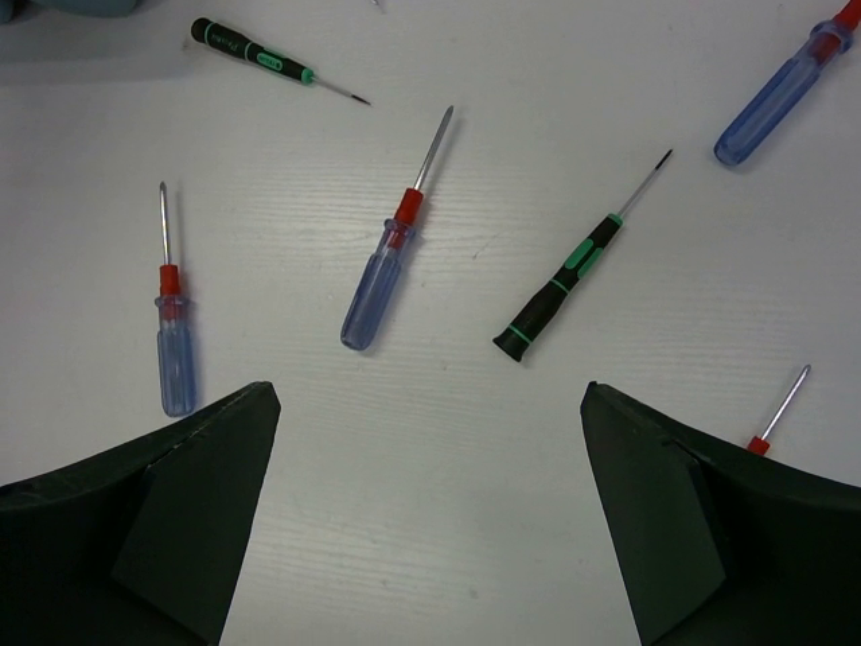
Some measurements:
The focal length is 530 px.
Would you say the blue-handled screwdriver near (175,335) is left or right of the gripper?
a: right b: left
b
Is the blue-handled screwdriver near (175,335) beyond where the jaws end up after a 200 millimetres advance along their pointing direction?
a: Yes b: No
b
